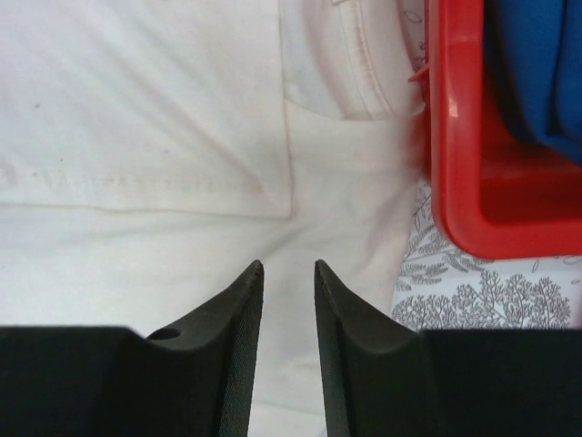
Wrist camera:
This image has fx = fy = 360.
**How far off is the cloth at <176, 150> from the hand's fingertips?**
4.1 in

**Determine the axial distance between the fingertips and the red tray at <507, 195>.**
1.8 in

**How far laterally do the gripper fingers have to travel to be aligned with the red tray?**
Right 4.3 in

